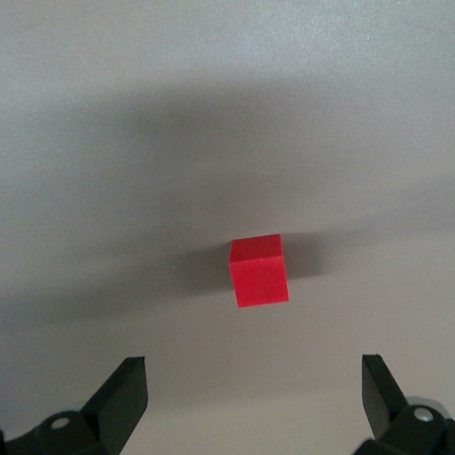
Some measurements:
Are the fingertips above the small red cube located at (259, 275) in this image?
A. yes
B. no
B. no
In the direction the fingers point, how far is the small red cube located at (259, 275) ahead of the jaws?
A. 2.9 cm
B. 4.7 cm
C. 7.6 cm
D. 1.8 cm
C. 7.6 cm
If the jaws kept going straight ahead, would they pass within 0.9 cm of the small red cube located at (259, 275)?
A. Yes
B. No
B. No
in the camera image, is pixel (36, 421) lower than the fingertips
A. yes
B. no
A. yes
